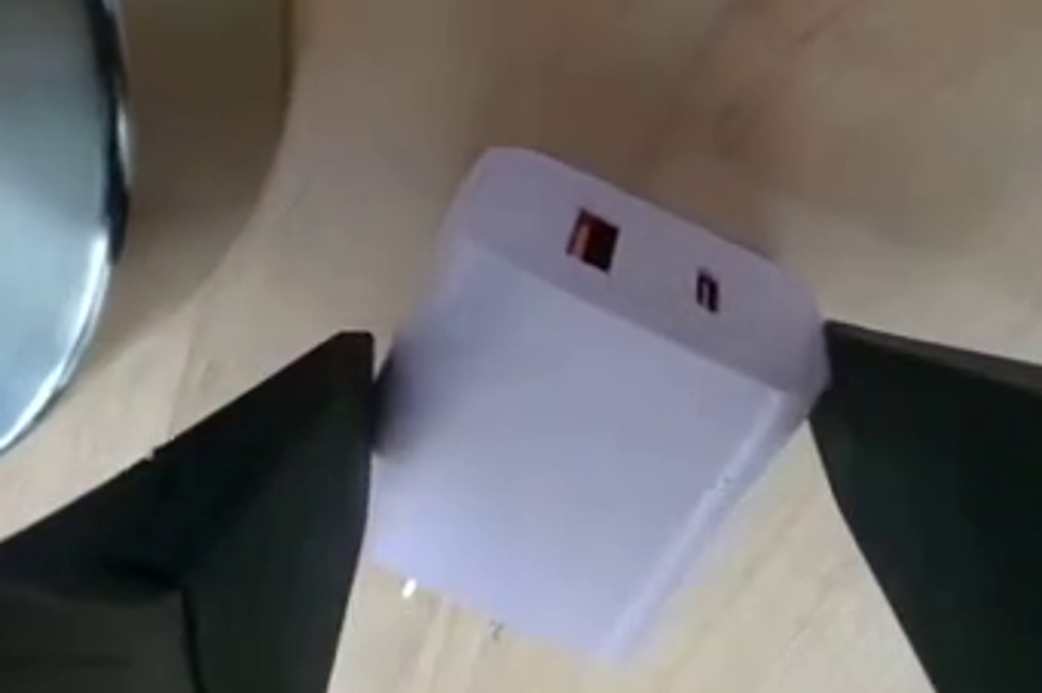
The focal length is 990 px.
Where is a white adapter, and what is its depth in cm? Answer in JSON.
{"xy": [609, 364], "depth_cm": 9.7}
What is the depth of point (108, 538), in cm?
6.1
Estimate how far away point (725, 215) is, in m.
0.116
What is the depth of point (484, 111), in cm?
11.7
